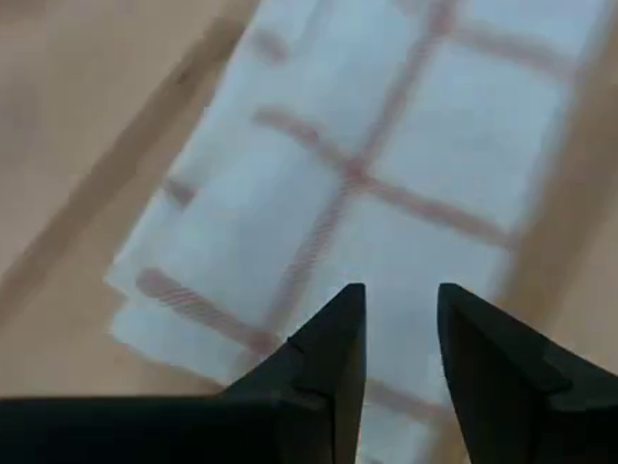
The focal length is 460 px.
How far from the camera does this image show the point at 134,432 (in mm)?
37

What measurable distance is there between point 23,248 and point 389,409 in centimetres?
12.2

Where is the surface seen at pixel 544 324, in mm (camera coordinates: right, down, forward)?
(79, 31, 144)

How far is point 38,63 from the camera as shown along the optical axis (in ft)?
0.515

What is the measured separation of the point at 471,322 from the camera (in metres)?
0.080

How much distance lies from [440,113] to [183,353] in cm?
11.3

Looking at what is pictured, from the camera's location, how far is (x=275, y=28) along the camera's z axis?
15.5 cm

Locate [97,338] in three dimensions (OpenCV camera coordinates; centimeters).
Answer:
(-6.2, 3.2, 14.4)

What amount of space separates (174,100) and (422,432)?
0.434ft

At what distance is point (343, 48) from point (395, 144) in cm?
3.8

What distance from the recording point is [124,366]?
5.61 inches

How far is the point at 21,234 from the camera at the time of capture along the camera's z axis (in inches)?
5.86

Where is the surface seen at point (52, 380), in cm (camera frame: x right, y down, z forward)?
(-7.4, 4.3, 14.2)

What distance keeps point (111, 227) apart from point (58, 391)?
50 mm

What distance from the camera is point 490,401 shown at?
2.82 inches

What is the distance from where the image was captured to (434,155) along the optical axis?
149 mm

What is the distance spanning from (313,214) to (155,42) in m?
0.079

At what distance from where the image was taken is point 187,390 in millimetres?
141
